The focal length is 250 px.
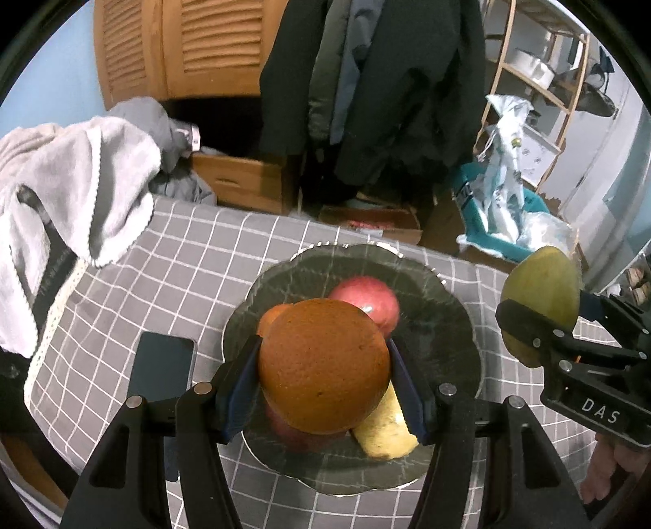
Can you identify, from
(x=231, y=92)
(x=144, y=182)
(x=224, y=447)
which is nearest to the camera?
(x=224, y=447)

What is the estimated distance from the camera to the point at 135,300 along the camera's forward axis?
0.246 metres

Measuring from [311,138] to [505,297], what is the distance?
18.86 inches

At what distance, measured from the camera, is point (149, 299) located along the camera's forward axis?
254 millimetres

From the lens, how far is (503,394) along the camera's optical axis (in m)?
0.216

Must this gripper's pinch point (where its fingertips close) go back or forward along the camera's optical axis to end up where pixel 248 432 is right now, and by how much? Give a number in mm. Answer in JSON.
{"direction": "forward", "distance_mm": 34}

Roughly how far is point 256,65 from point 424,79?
0.374m

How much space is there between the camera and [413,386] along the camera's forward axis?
74 mm

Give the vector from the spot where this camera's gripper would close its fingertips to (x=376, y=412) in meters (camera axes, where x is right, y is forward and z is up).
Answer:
(0.041, 0.040, -0.072)

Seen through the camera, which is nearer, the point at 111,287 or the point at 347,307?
the point at 347,307

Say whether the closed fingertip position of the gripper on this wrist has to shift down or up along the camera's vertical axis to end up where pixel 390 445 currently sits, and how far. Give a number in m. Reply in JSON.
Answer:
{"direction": "down", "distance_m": 0.097}

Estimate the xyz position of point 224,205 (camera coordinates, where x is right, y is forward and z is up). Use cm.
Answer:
(-35.1, 80.8, 24.3)

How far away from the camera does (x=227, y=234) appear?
0.990 ft

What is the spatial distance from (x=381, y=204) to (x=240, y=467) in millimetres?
765

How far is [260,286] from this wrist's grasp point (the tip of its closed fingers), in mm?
147

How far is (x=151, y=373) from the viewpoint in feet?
0.669

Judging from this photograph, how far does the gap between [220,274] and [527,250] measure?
22.58 inches

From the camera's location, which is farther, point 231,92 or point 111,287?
point 231,92

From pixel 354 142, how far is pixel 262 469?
0.497 metres

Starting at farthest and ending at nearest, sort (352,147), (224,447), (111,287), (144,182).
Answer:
(352,147)
(144,182)
(111,287)
(224,447)

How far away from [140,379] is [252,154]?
0.698 metres

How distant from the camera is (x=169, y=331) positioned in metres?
0.241

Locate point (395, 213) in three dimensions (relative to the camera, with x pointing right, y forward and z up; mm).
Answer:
(214, 713, 182)

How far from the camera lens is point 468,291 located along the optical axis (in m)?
0.287

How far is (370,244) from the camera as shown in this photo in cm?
27.6

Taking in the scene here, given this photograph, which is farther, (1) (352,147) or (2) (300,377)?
(1) (352,147)

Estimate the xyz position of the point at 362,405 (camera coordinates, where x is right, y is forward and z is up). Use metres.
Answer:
(0.015, 0.088, -0.051)
